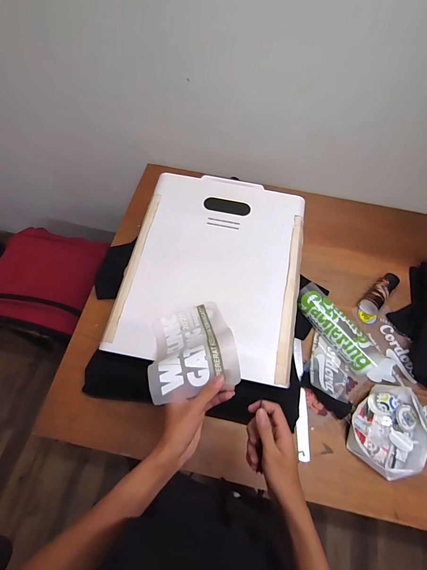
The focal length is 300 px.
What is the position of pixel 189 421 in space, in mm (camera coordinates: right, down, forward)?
(-34, 193, 428)

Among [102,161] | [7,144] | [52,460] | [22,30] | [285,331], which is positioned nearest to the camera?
[285,331]

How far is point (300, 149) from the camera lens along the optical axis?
1.17 meters

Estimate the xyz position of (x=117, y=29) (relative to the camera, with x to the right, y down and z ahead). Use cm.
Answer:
(-51.0, -135.8, 160.3)

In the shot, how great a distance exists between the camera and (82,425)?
71.8 cm

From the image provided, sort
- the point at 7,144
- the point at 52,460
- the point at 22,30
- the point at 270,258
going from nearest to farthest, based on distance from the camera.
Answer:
the point at 270,258 < the point at 52,460 < the point at 22,30 < the point at 7,144

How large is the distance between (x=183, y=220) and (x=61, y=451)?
1.25m

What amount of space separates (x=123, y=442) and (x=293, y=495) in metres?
0.46

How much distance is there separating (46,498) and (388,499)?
4.304ft

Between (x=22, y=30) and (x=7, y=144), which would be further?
(x=7, y=144)

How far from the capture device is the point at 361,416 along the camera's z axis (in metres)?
0.74

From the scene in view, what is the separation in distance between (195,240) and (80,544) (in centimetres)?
58.4

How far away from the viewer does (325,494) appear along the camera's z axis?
2.228ft

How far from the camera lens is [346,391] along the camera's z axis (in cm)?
76.2

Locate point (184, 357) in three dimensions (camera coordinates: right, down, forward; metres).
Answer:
(-0.046, 0.114, 0.478)

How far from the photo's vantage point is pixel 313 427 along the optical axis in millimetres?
737

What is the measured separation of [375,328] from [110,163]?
1818 mm

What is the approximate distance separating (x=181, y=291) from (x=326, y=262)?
0.51 metres

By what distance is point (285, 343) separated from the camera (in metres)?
0.65

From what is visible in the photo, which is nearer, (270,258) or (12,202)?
(270,258)

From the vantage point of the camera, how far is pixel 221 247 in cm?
74.2

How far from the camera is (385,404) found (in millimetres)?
741

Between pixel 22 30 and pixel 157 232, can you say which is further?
pixel 22 30
